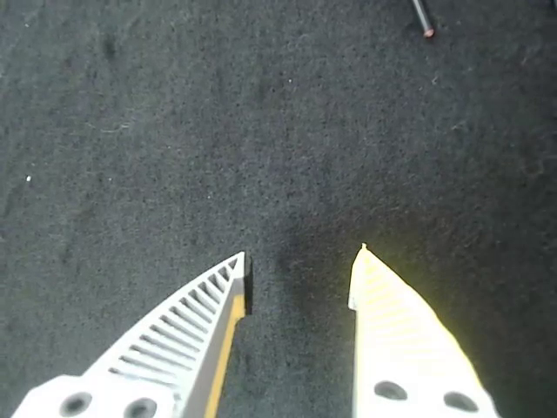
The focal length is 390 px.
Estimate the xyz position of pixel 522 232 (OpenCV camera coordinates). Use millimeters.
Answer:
(76, 8, 119)

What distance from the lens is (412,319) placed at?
0.09 m

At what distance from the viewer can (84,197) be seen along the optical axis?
157 millimetres

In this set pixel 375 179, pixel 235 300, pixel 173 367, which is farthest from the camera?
pixel 375 179

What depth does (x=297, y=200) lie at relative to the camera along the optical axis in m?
0.14

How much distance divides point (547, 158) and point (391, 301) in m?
0.07

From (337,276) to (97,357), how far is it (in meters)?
0.10

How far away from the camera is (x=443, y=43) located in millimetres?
123

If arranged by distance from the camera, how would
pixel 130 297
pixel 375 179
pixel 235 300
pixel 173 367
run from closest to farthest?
pixel 173 367 < pixel 235 300 < pixel 375 179 < pixel 130 297

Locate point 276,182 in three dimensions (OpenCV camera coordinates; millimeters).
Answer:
(2, -8, 137)

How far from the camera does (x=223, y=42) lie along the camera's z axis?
0.462 feet

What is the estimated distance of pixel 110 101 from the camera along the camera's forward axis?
0.15 meters

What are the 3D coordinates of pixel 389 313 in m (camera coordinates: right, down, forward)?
(0.027, 0.025, 0.089)

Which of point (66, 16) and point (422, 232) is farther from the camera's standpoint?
point (66, 16)

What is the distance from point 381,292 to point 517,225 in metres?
0.06

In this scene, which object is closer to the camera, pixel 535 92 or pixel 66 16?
pixel 535 92

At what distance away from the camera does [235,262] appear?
0.12 m

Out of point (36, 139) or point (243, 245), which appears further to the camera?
point (36, 139)

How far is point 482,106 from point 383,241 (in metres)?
0.05

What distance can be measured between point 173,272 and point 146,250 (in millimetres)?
14

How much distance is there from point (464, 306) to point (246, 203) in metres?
0.08

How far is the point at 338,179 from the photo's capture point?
0.13m

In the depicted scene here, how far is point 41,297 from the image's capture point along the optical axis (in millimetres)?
164
